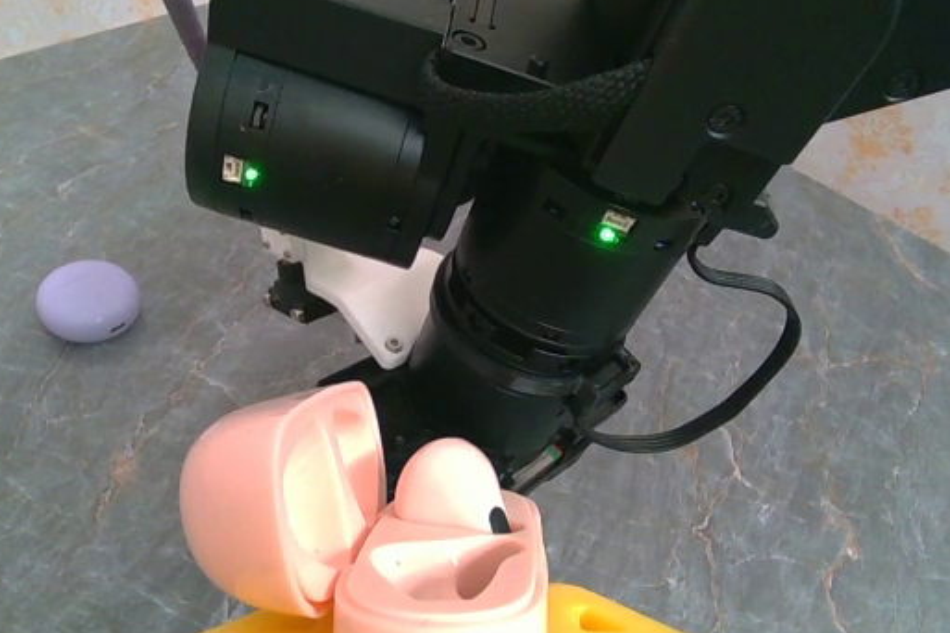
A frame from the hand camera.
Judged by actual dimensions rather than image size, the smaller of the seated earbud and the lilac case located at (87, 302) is the seated earbud.
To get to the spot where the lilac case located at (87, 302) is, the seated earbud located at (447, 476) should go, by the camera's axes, 17.7 centimeters left, 4.1 centimeters up and 28.2 centimeters forward.
